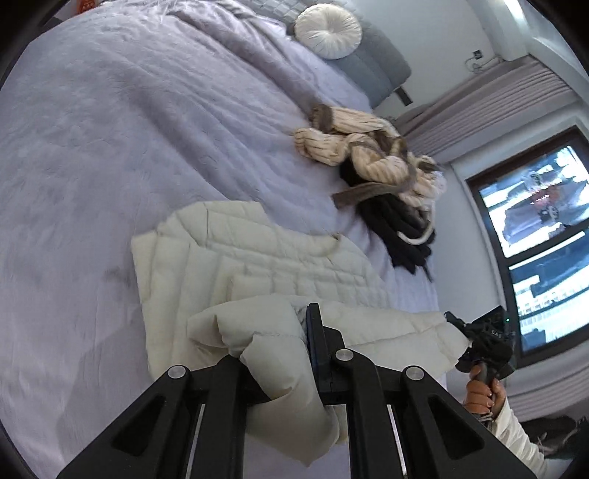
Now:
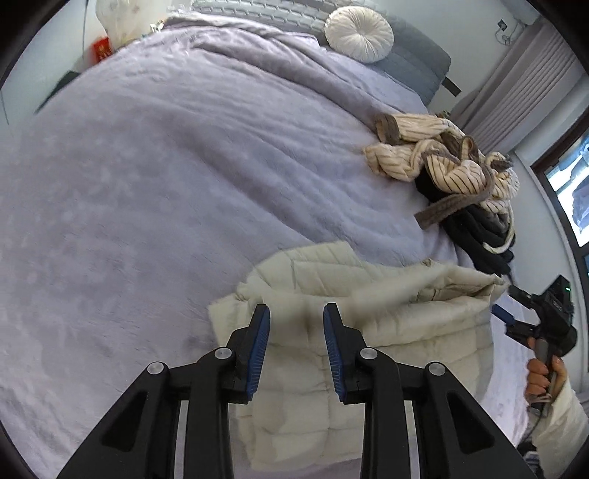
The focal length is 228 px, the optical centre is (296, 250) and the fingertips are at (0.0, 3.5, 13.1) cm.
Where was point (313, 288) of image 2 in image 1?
[224, 237]
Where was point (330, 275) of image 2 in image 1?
[240, 228]
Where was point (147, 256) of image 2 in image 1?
[85, 192]
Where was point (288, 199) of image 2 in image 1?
[213, 160]
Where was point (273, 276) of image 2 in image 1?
[189, 221]
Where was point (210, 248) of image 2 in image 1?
[139, 191]
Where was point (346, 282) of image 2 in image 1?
[255, 237]
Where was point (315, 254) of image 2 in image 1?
[229, 209]
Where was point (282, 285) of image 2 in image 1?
[197, 230]
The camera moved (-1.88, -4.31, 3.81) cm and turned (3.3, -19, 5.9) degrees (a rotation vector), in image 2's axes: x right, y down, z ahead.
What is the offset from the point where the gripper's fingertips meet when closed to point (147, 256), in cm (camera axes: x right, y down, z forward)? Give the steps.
Match in image 1: (85, 192)
Lens distortion: too large to triangulate
Depth: about 22.9 cm
Right of the camera: about -17.7 cm
Down from the camera: about 0.6 cm
Offset = (right, down, depth) - fingertips = (-17.7, 0.6, 22.9) - (0.0, 3.5, 13.1) = (-17.7, -2.9, 9.8) cm
Between the fingers? no
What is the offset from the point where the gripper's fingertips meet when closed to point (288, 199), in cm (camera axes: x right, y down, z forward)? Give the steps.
Match in image 1: (213, 160)
Lens distortion: too large to triangulate
Depth: about 34.1 cm
Right of the camera: about -1.2 cm
Down from the camera: about -7.8 cm
Offset = (right, down, depth) - fingertips = (-1.2, -7.8, 34.1) - (0.0, 3.5, 13.1) = (-1.2, -11.3, 21.0) cm
Between the fingers? no
